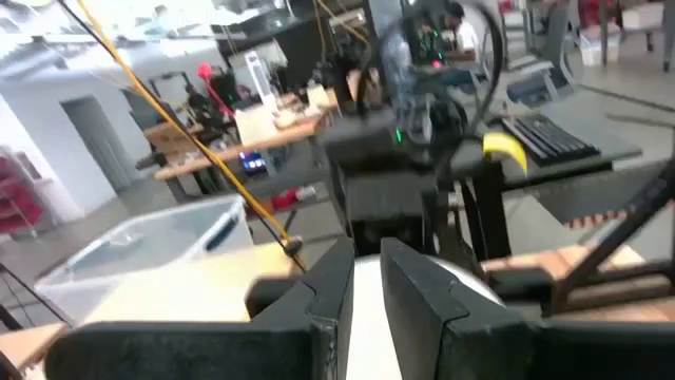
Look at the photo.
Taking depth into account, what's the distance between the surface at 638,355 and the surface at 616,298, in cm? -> 78
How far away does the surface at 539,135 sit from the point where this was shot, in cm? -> 127
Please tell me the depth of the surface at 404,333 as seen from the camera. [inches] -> 3
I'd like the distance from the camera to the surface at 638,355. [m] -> 0.04
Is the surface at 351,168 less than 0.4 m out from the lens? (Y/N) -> Y.
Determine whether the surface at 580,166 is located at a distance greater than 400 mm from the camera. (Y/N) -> Y.
